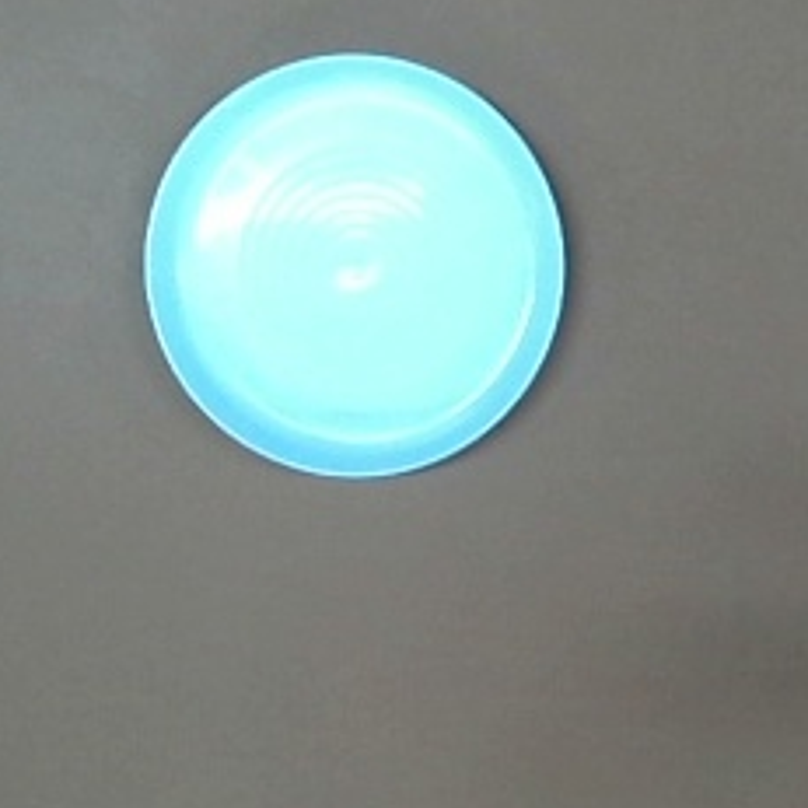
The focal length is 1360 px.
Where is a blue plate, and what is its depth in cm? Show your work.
Pixel: (351, 236)
Opposite edges: (355, 57), (355, 477)
Size in pixels = 477 − 57 = 420 px
Physical size ≈ 18.5 cm
Distance from the camera = focal length × physical size / size in pixels = 1360 × 18.5 / 420 = 59.9 cm
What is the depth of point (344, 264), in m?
0.61
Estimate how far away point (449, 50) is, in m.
0.61
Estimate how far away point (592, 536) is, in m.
0.63
